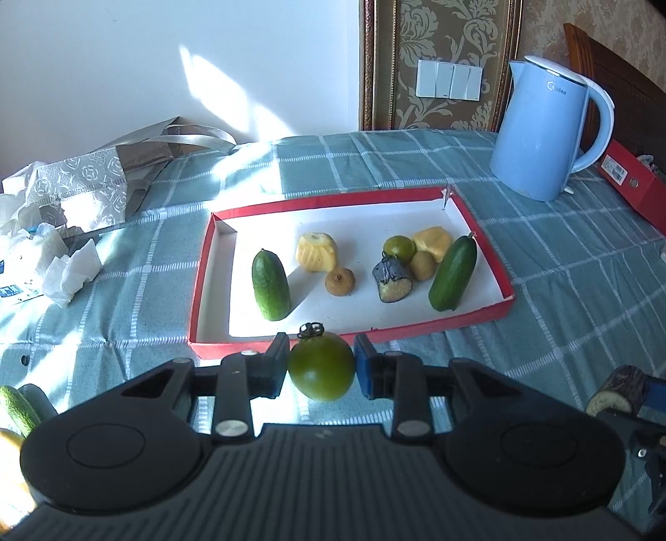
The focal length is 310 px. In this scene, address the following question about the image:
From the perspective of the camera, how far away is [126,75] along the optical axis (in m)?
0.510

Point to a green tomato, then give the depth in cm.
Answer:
[321, 368], 13.1 cm

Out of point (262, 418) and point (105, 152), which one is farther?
point (105, 152)

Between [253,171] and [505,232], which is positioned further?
[253,171]

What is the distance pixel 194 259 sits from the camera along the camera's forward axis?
0.360m

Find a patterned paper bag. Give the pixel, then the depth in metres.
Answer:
(92,183), 0.375 metres

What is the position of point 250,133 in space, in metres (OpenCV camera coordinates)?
(-0.178, -0.323, 0.702)

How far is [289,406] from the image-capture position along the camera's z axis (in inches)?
9.54

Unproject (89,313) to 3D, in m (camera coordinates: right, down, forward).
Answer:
(-0.291, 0.061, 0.304)

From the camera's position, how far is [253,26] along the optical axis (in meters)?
0.506

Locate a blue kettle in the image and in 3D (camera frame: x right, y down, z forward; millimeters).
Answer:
(541, 129), at (343, -211, 363)

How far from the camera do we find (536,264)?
337 millimetres

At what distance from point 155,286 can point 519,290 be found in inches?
16.95

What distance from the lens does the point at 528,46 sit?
539 mm

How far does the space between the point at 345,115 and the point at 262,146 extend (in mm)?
275

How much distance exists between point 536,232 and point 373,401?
0.345m

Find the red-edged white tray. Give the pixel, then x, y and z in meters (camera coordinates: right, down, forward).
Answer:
(350,199), at (0.034, -0.082, 0.383)

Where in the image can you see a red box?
[633,183]

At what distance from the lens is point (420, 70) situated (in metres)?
0.551

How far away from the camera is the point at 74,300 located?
31.8cm

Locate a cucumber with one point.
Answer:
(17, 408)

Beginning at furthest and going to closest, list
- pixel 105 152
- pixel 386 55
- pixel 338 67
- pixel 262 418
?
pixel 338 67 → pixel 386 55 → pixel 105 152 → pixel 262 418

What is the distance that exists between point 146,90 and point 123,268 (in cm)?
48.2
